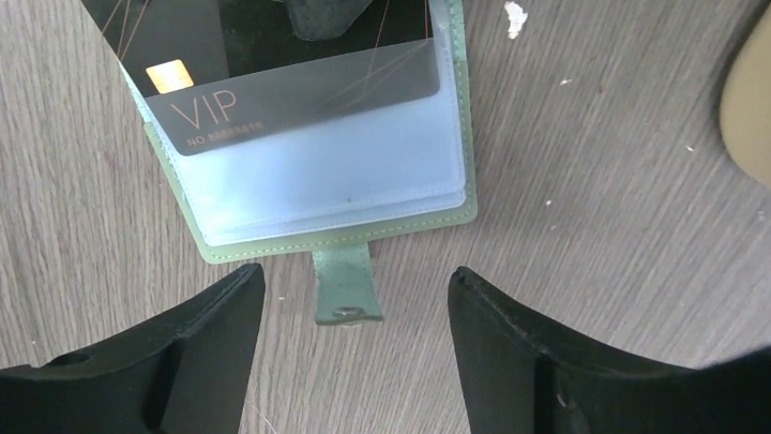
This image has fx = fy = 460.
Along the approach vector, what's the offset from the TCP to the black VIP card at (x=235, y=75) (cm)? Round it. 3cm
Is the gripper lined up with the black VIP card at (x=235, y=75) to within 4cm? True or false? False
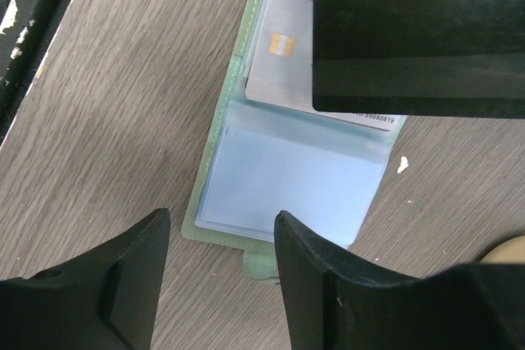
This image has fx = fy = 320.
Along the approach vector, what's the offset from the TCP to the empty pocket (cm)? Round it. 3cm
Is the gripper lined up with the empty pocket to within 2cm? True or false? False
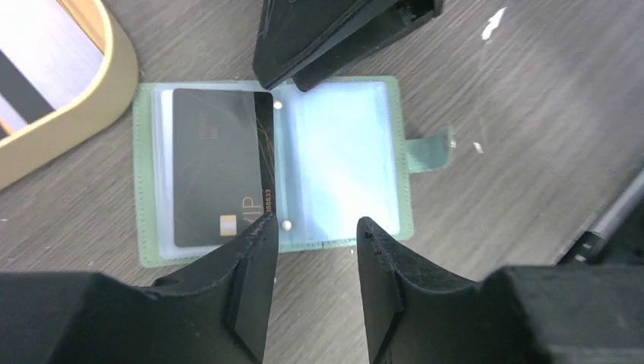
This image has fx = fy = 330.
Along the approach vector, what's the offset from the TCP to the oval tan tray at (x=91, y=121) (cm)? Round it. 4cm
